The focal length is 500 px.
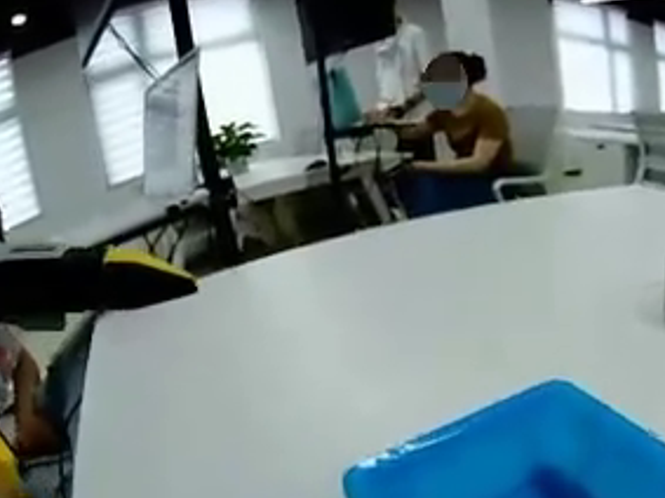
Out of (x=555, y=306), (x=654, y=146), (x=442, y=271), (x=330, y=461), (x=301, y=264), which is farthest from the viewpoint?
(x=654, y=146)

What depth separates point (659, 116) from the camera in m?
2.36

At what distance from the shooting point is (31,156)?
3732 mm

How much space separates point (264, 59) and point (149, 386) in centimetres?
429.9

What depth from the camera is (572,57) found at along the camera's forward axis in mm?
4749

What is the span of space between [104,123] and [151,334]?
3995 millimetres

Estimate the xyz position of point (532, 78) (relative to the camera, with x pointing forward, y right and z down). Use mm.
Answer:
(3581, 1487, -1446)

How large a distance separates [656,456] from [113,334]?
0.59 metres

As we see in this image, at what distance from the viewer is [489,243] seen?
64.8 cm

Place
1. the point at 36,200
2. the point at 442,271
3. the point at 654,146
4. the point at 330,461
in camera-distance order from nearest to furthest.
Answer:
the point at 330,461, the point at 442,271, the point at 654,146, the point at 36,200

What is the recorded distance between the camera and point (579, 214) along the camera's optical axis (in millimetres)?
759

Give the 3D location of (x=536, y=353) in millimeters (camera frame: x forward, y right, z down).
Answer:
(349, 155, 75)

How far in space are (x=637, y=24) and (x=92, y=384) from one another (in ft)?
21.98

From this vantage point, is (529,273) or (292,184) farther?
(292,184)

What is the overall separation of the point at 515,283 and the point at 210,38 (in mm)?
4275

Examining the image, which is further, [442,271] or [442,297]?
[442,271]

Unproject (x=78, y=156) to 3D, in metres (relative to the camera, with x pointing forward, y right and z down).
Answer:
(3.877, -2.164, -0.936)

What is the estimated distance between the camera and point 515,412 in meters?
0.21

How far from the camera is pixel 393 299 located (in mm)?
503

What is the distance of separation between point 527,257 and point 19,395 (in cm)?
94.9

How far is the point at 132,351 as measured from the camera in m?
0.51

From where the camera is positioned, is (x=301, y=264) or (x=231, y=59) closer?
(x=301, y=264)

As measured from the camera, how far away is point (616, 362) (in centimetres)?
31.6
